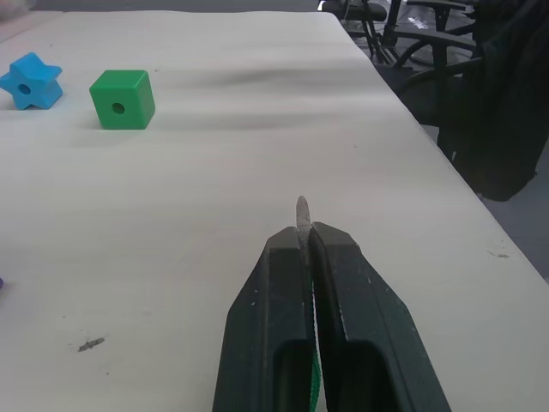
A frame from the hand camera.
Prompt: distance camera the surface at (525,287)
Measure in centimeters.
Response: Looks like 13.0 cm.

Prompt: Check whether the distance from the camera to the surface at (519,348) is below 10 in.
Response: yes

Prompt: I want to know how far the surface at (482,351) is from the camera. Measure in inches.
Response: About 4.3 in from the camera.

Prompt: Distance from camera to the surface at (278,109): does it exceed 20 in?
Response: no

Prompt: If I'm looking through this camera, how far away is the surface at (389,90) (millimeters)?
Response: Depth: 283 mm.

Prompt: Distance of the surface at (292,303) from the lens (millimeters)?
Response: The camera is 64 mm from the surface at (292,303).

